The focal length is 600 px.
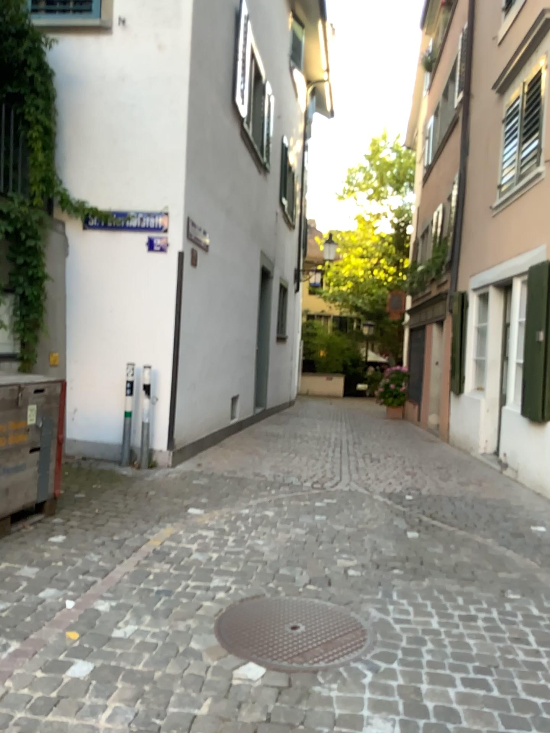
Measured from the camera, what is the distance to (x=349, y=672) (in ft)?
7.74

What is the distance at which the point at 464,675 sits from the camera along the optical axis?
236cm

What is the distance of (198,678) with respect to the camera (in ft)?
7.42

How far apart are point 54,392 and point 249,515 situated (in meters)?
1.65

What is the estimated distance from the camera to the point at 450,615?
114 inches

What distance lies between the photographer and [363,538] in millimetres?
4066

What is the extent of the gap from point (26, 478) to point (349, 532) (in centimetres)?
218

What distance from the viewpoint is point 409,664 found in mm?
2439

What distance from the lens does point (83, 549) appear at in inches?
140

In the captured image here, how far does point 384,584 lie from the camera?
3.28 m

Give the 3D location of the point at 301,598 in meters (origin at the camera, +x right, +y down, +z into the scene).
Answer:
(0.14, 1.21, 3.05)

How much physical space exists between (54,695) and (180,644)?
1.81ft

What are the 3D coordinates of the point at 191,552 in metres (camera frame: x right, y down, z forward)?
(-0.49, 1.16, 3.61)

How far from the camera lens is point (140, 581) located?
3.14 m

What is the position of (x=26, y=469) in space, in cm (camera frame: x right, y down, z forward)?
(-159, 71, 387)
